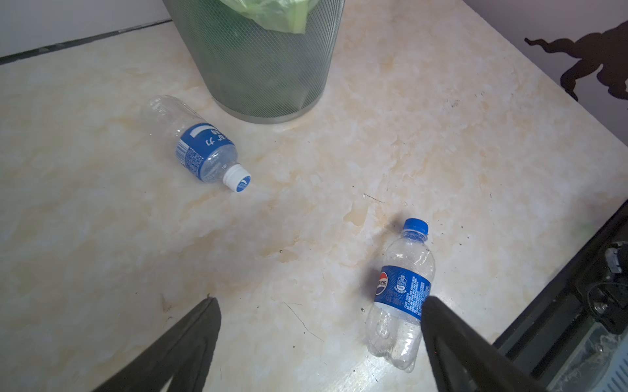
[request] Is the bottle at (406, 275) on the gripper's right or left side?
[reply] Right
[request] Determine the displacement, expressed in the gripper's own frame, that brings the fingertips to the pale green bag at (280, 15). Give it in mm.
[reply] Left: 32 mm / up: 129 mm / forward: 184 mm
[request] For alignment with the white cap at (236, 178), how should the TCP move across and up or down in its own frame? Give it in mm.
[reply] Left: 99 mm / down: 28 mm
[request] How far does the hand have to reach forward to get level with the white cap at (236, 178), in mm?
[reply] 191 mm
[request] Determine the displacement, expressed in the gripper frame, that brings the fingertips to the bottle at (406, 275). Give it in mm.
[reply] Right: 101 mm / down: 104 mm / forward: 114 mm
